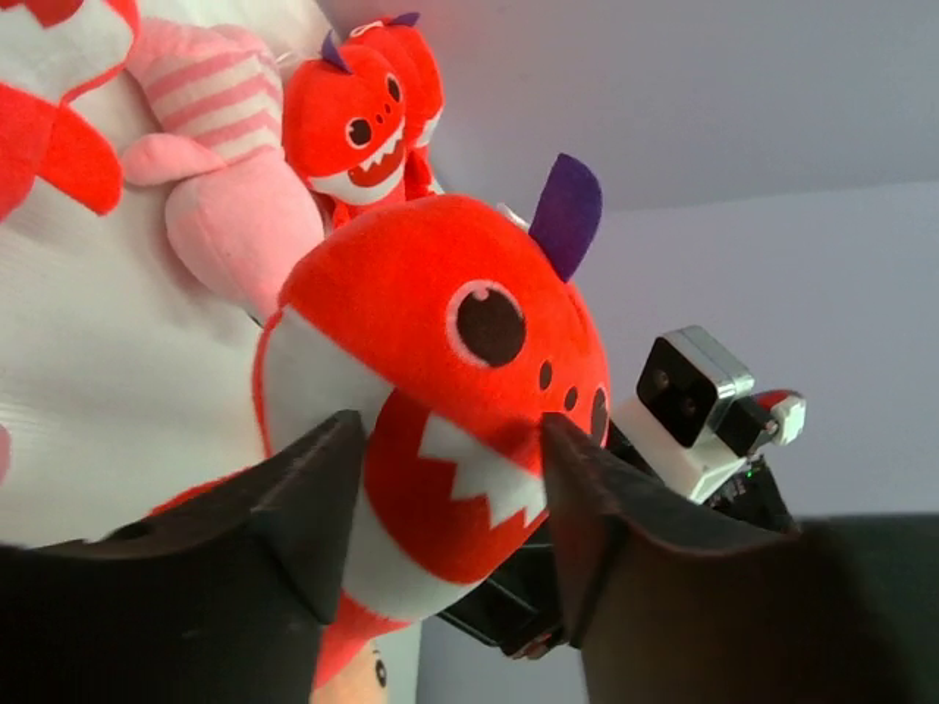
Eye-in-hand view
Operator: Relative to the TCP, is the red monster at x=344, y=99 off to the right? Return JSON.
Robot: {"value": false}
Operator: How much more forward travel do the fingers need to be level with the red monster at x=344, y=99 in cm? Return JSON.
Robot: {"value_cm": 36}
